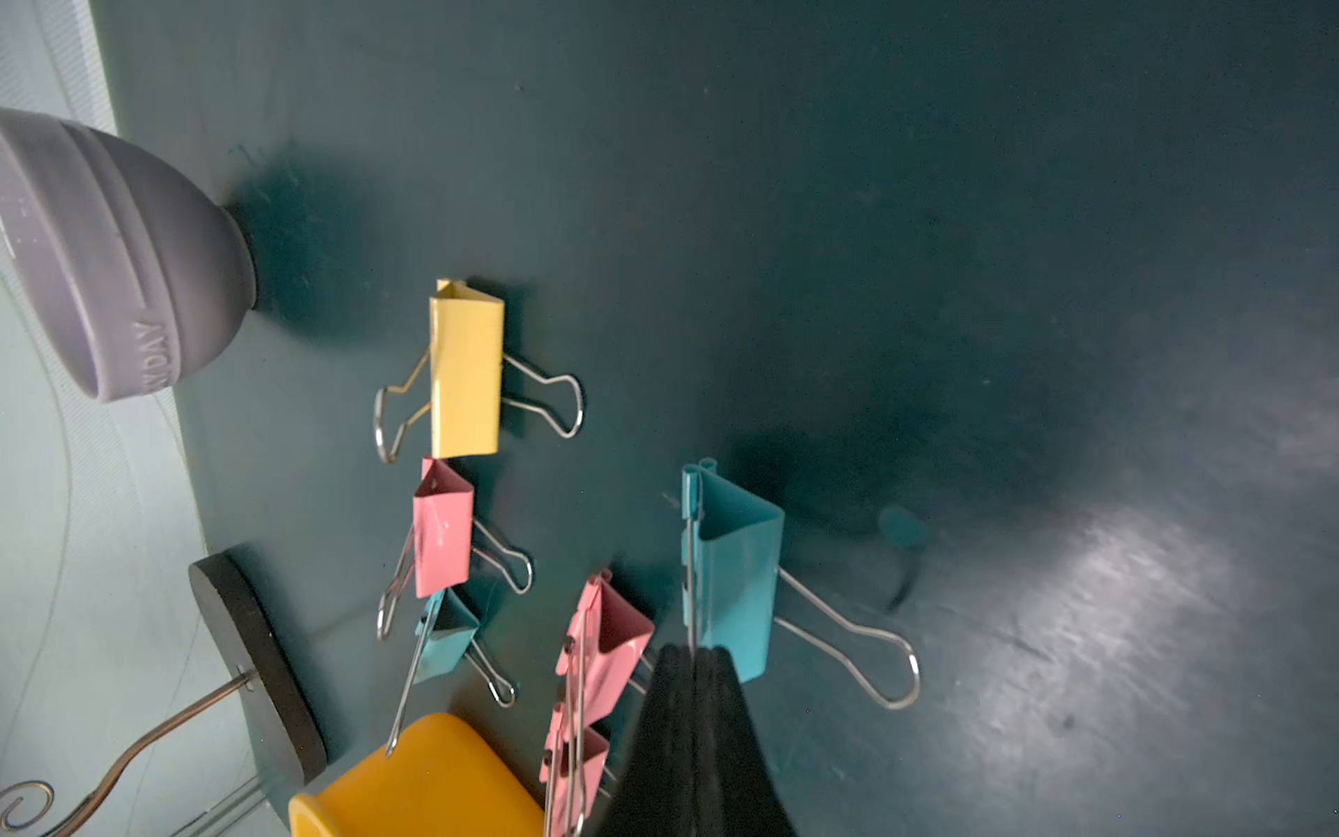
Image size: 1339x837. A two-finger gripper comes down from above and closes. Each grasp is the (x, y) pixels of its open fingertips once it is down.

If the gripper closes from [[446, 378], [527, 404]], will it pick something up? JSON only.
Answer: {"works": true}

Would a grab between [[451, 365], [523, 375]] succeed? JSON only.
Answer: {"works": true}

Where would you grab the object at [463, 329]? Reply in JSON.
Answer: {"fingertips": [[471, 469], [504, 257]]}

